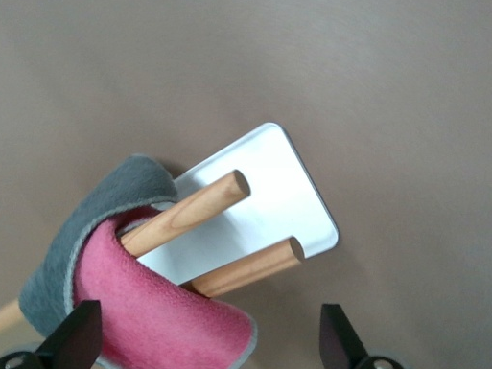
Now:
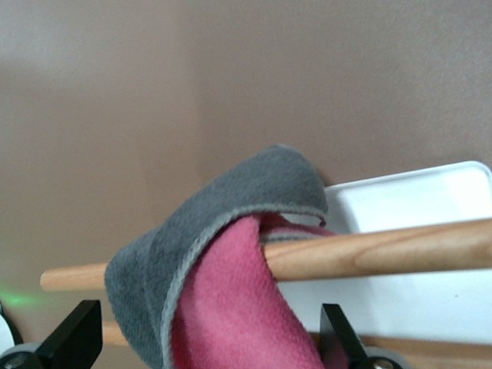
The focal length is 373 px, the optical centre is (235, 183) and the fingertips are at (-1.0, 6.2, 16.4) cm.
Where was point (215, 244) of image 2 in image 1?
[86, 249]
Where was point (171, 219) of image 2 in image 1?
[52, 244]
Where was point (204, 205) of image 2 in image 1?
[74, 224]
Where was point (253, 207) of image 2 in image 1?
[107, 213]
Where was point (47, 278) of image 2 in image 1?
out of view
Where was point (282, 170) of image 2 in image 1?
[130, 176]
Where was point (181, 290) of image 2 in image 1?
[73, 289]
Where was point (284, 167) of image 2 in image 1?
[132, 173]
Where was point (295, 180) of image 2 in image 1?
[141, 181]
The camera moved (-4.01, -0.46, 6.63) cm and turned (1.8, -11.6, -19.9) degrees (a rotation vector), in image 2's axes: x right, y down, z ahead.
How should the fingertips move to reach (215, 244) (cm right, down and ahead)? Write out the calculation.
Match in image 1: (86, 249)
Lens distortion: small
With the camera's turn undone = (86, 249) rotated by (-1.8, 11.6, 19.9) degrees = (152, 217)
Shift in x = 152 - 215 = -63 px
Pixels from centre = 152 - 235 = -83 px
Depth = (focal length * move right - pixels from centre * move ahead) / shift = (373 * (-4.01) - (-83) * 6.63) / (-63) = (-1495.73 - (-550.29)) / (-63) = -945.44 / (-63) = 15.0 cm
Right of the camera = (x - centre x) * depth / focal length = (215 - 235) * 15.0 / 373 = -0.8 cm
Down from the camera = (y - centre y) * depth / focal length = (244 - 183) * 15.0 / 373 = 2.5 cm
From the fingertips = (right, down, depth) - fingertips = (-0.8, 2.5, 15.0) - (-1.0, 6.2, 16.4) = (0.2, -3.7, -1.4) cm
Is that point where the fingertips would close? no
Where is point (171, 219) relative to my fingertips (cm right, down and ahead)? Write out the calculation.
Match in image 1: (52, 244)
Lens distortion: small
With the camera's turn undone = (52, 244) rotated by (-1.8, 11.6, 19.9) degrees = (126, 202)
Shift in x = 126 - 171 = -45 px
Pixels from centre = 126 - 235 = -109 px
Depth = (focal length * move right - pixels from centre * move ahead) / shift = (373 * (-4.01) - (-109) * 6.63) / (-45) = (-1495.73 - (-722.67)) / (-45) = -773.06 / (-45) = 17.2 cm
Right of the camera = (x - centre x) * depth / focal length = (171 - 235) * 17.2 / 373 = -3.0 cm
Down from the camera = (y - centre y) * depth / focal length = (219 - 183) * 17.2 / 373 = 1.7 cm
From the fingertips = (right, down, depth) - fingertips = (-3.0, 1.7, 17.2) - (-1.0, 6.2, 16.4) = (-2.0, -4.5, 0.8) cm
Is that point where the fingertips would close? no
